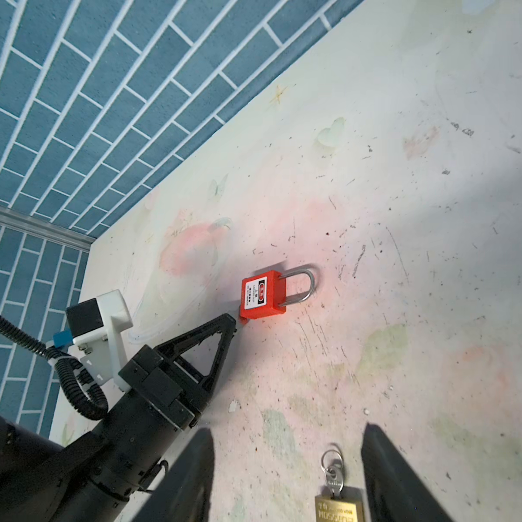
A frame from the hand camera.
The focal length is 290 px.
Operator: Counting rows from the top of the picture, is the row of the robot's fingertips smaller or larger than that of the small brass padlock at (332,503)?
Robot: smaller
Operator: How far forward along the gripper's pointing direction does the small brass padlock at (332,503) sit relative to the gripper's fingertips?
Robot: 5 centimetres
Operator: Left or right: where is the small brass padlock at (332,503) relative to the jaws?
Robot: right
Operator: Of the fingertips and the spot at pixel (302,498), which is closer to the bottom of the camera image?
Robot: the spot at pixel (302,498)
